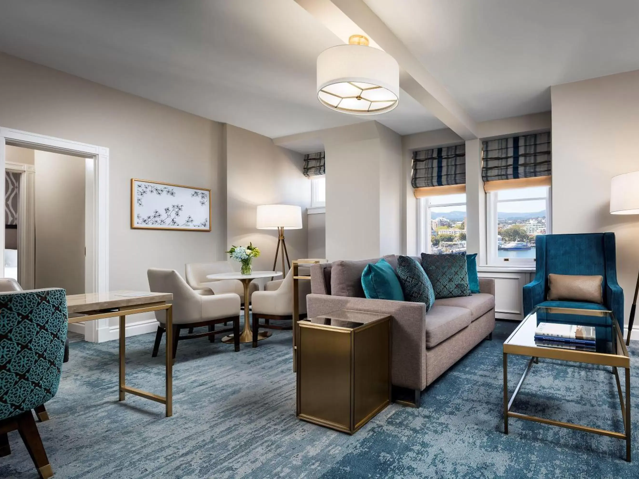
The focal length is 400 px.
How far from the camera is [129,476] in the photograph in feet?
5.28

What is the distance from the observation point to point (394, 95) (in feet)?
8.92

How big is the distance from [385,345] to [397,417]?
0.38 metres

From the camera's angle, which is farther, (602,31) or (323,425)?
(602,31)

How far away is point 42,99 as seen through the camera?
12.0 feet

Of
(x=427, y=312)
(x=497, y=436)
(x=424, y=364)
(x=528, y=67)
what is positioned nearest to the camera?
(x=497, y=436)

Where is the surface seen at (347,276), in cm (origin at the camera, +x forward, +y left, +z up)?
(276, -19, -26)

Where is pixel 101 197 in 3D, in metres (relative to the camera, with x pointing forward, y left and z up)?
(4.09, 2.19, 0.42)

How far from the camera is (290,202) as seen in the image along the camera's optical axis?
6387mm

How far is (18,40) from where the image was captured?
3196 millimetres

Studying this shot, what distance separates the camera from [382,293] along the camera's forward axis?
260cm

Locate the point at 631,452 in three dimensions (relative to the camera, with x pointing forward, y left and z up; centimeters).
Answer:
(175, -137, -93)

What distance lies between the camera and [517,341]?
2.08 m

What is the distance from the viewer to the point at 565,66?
12.0 ft

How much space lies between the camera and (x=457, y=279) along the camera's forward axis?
3.65 metres

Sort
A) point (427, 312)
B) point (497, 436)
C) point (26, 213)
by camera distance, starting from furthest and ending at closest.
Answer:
point (26, 213)
point (427, 312)
point (497, 436)

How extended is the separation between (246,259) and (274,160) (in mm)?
2438

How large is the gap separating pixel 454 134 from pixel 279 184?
8.64ft

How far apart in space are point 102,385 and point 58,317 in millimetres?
1435

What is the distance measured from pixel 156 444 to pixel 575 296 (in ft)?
11.3

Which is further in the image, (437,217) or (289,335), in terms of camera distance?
(437,217)

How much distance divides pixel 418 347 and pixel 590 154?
3038 mm

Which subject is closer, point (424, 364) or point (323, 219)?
point (424, 364)
